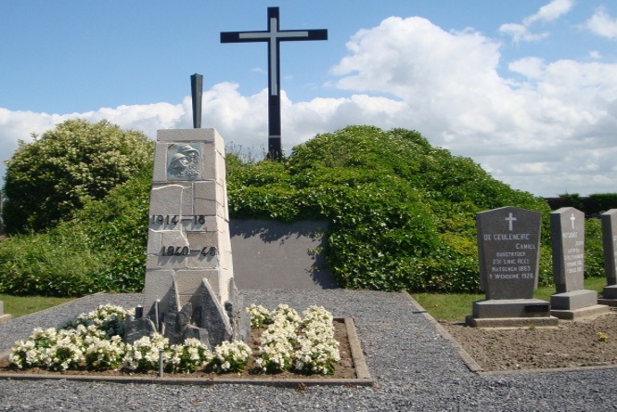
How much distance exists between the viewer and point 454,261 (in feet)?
44.8

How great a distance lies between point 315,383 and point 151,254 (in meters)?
2.41

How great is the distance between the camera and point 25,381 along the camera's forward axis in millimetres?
6069

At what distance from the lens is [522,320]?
9715 mm

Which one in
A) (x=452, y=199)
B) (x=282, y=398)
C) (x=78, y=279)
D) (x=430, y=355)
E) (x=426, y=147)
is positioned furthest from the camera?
(x=426, y=147)

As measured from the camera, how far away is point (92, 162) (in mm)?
19964

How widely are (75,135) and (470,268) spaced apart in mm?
12386

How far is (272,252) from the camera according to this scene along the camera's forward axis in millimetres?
14022

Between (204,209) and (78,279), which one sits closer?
(204,209)

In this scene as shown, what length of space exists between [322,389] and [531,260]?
5075mm

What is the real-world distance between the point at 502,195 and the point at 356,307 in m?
8.46

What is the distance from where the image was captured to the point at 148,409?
523 centimetres

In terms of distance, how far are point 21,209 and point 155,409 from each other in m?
17.0

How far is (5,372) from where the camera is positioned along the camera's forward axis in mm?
6354

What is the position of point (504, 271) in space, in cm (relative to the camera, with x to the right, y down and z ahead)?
(266, 89, 994)

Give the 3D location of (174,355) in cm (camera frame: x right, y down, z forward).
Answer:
(-120, 134, 641)

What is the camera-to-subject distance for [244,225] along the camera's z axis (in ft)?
47.3

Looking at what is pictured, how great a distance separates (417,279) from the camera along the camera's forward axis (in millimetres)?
13226

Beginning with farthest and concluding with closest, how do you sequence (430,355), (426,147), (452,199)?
(426,147), (452,199), (430,355)

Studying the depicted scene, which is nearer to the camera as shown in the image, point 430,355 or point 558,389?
point 558,389

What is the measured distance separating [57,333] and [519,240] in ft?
20.2

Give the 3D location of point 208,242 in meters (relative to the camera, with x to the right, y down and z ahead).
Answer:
(-1.05, 0.38, 7.46)
